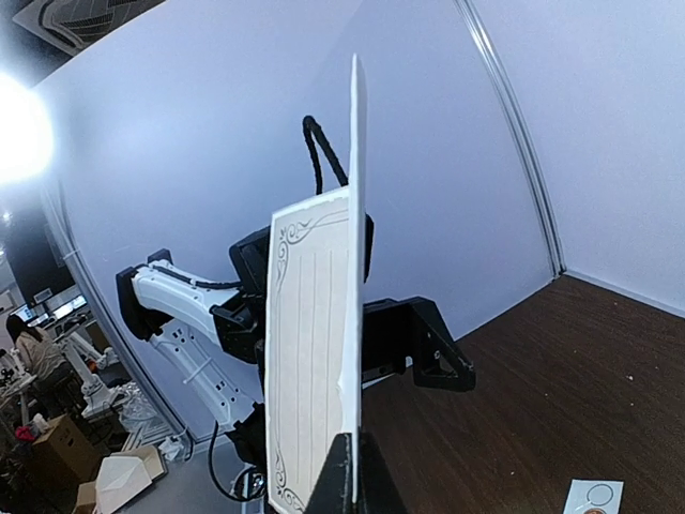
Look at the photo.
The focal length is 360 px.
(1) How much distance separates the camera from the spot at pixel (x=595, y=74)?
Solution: 0.477 m
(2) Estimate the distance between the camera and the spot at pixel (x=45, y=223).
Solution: 0.611 m
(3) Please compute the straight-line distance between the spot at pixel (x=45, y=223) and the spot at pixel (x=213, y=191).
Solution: 0.420 m
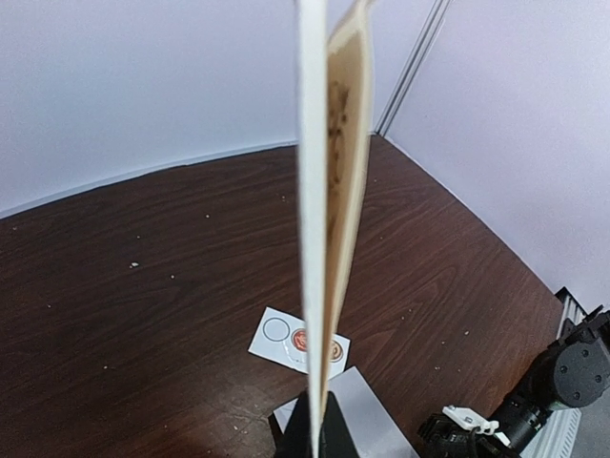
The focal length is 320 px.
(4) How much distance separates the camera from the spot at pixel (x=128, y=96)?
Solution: 0.402 m
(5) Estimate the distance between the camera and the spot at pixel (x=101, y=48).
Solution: 0.322 m
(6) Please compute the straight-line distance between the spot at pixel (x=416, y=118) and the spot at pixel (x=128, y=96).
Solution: 0.750 m
